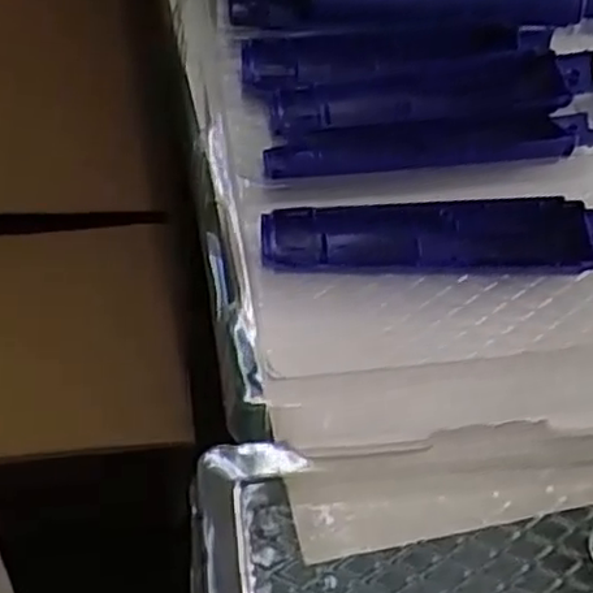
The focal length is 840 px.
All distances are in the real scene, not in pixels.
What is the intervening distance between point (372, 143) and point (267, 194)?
63 mm

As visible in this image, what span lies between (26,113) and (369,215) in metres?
0.645

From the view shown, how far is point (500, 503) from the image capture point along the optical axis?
0.340 metres

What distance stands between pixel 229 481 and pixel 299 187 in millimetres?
156

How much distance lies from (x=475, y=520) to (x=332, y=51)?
253mm

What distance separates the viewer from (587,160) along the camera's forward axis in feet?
1.416

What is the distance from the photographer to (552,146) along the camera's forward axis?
420 mm

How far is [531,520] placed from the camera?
339 millimetres

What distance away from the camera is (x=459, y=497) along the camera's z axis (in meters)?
0.339

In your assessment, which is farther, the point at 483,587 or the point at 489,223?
the point at 489,223

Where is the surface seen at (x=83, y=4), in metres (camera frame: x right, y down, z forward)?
(-0.212, -0.291, 0.816)

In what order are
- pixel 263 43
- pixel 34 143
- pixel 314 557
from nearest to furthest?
1. pixel 314 557
2. pixel 263 43
3. pixel 34 143

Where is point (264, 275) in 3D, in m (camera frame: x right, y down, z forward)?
(-0.015, -0.010, 0.399)

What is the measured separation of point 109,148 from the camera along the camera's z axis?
3.195ft

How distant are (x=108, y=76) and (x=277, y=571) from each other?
70.4 centimetres

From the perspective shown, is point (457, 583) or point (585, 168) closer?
point (457, 583)

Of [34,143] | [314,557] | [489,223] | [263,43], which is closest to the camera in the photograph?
[314,557]

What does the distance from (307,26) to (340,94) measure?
0.046m

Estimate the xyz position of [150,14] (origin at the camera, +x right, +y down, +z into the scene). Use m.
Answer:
(-0.149, -0.287, 0.837)

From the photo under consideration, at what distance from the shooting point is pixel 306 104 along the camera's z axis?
0.439m

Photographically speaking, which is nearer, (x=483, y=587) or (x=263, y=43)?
(x=483, y=587)

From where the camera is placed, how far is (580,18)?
1.565 ft

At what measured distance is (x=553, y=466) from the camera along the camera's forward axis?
34.6 centimetres
